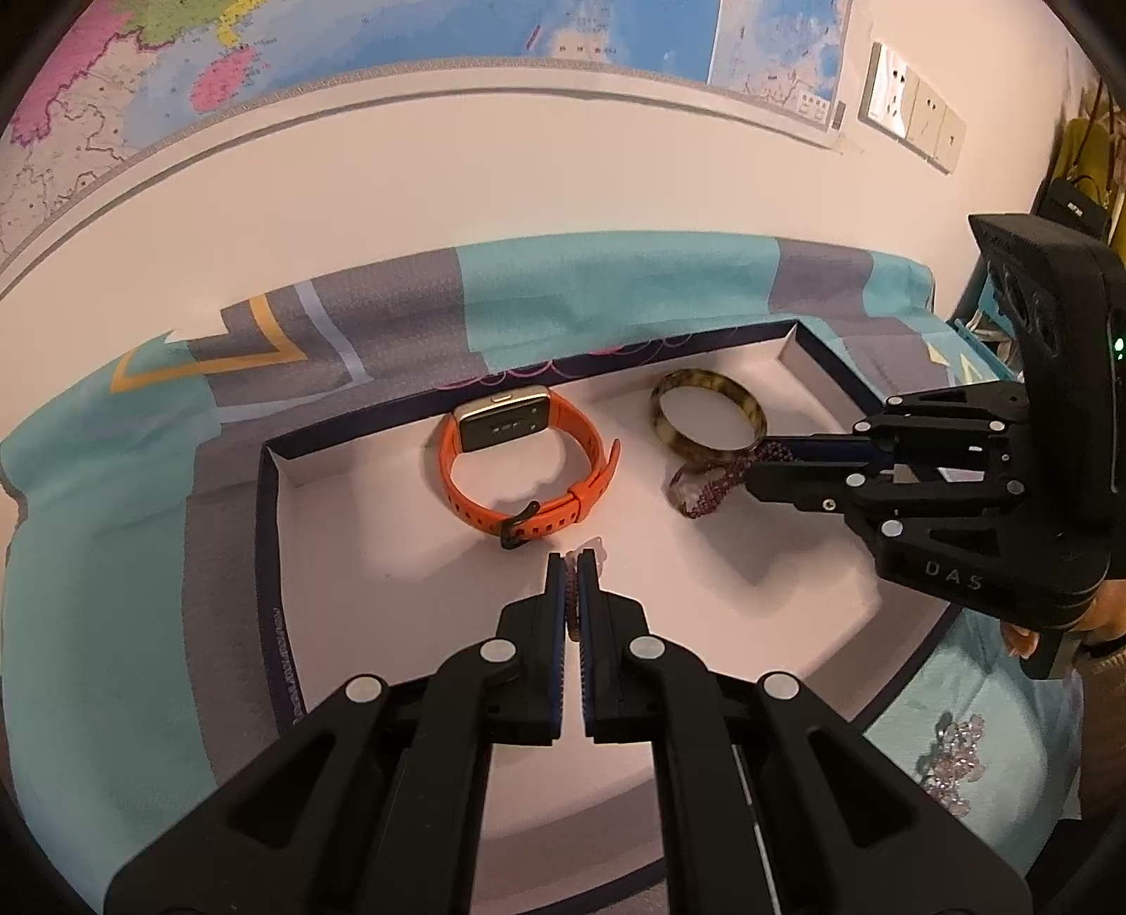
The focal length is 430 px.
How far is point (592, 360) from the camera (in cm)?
19.4
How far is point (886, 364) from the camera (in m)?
0.272
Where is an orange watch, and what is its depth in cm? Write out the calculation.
Position in the image: (514, 414)
Edges: (449, 414), (589, 512)
Size in the image = sqrt((589 - 449)**2 + (512 - 414)**2) = 171 px
Real size ~ 6.8 cm
Depth = focal length * real size / size in the image = 430 * 6.8 / 171 = 17.1 cm
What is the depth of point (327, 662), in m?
0.122
